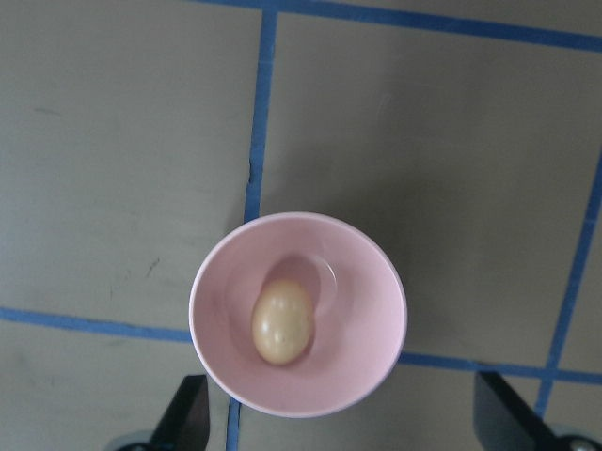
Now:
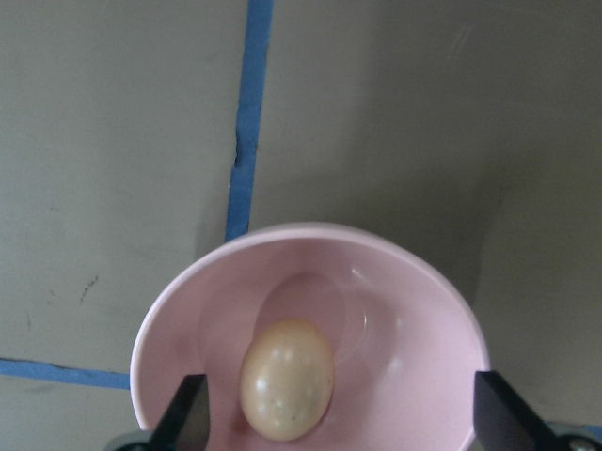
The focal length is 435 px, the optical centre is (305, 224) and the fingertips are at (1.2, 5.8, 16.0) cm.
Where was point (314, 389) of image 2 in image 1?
[299, 328]
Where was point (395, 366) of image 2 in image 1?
[355, 315]
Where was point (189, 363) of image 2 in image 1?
[220, 313]
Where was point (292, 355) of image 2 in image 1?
[284, 304]
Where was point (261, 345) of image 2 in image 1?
[264, 299]
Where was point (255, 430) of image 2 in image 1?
[262, 358]
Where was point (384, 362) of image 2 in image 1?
[348, 313]
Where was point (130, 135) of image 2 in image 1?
[183, 165]
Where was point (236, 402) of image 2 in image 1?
[249, 343]
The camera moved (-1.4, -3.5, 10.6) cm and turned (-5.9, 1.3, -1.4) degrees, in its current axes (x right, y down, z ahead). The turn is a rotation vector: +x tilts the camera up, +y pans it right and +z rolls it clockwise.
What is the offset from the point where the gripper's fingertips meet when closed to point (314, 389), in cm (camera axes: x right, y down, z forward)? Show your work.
Same point in image 1: (299, 328)
Lens distortion: small
Corrected for the turn = (299, 328) rotated by (5.9, -1.3, 1.4) degrees = (287, 281)
Parallax in y = 281 - 389 = -108 px
Pixels from centre = 281 - 224 = 57 px
Depth = (focal length * move down - pixels from centre * move ahead) / parallax = (435 * (-3.5) - 57 * 10.6) / (-108) = (-1522.5 - 604.2) / (-108) = -2126.7 / (-108) = 19.7 cm
Right of the camera = (x - centre x) * depth / focal length = (314 - 305) * 19.7 / 435 = 0.4 cm
Down from the camera = (y - centre y) * depth / focal length = (389 - 224) * 19.7 / 435 = 7.5 cm
From the fingertips = (right, down, depth) - fingertips = (0.4, 7.5, 19.7) - (1.2, 5.8, 16.0) = (-0.8, 1.7, 3.7) cm
Between the fingers? no
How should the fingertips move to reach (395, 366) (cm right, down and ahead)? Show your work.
Same point in image 1: (355, 315)
Lens distortion: small
Corrected for the turn = (355, 315) rotated by (5.9, -1.3, 1.4) degrees = (343, 270)
Parallax in y = 270 - 366 = -96 px
Pixels from centre = 270 - 224 = 46 px
Depth = (focal length * move down - pixels from centre * move ahead) / parallax = (435 * (-3.5) - 46 * 10.6) / (-96) = (-1522.5 - 487.6) / (-96) = -2010.1 / (-96) = 20.9 cm
Right of the camera = (x - centre x) * depth / focal length = (395 - 305) * 20.9 / 435 = 4.3 cm
Down from the camera = (y - centre y) * depth / focal length = (366 - 224) * 20.9 / 435 = 6.8 cm
From the fingertips = (right, down, depth) - fingertips = (4.3, 6.8, 20.9) - (1.2, 5.8, 16.0) = (3.1, 1.0, 4.9) cm
Between the fingers? no
